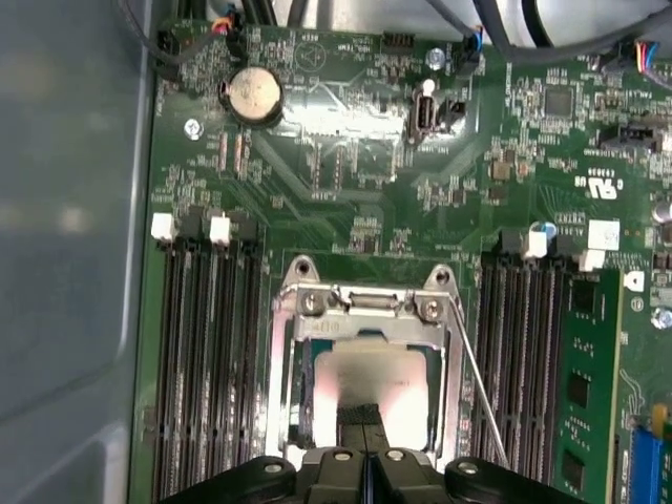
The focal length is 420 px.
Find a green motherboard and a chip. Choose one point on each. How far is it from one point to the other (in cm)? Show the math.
Green motherboard: pixel (334, 184), depth ≈ 16.6 cm
Chip: pixel (559, 104), depth ≈ 16.9 cm
Offset in the image plane ≈ 9.8 cm
Depth offset = 16.9 - 16.6 = 0.3 cm
Total distance = √(offset in the image plane² + depth offset²) = √(9.8² + 0.3²) = 9.8 cm
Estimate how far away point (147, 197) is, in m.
0.16
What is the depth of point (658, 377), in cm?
16.9
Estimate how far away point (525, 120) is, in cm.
16.9
